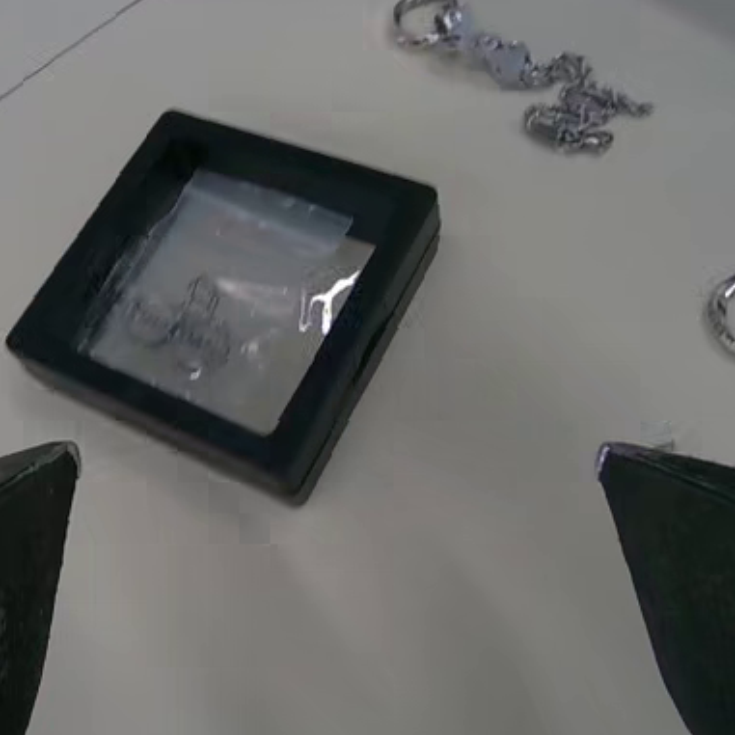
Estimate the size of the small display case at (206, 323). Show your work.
Real size ≈ 7.0 cm
Endpoints: (151, 432), (297, 147)
Size in the image = √((297 − 151)² + (432 − 147)²) = 320 px
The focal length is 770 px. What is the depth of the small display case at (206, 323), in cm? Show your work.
Distance from the camera = focal length × real size ÷ size in the image = 770 × 7.0 ÷ 320 = 16.8 cm
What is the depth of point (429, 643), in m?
0.131
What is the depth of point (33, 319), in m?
0.164
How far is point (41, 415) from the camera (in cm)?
17.3
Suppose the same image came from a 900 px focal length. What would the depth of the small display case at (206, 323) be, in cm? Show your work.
Distance from the camera = focal length × real size ÷ size in the image = 900 × 7.0 ÷ 320 = 19.7 cm
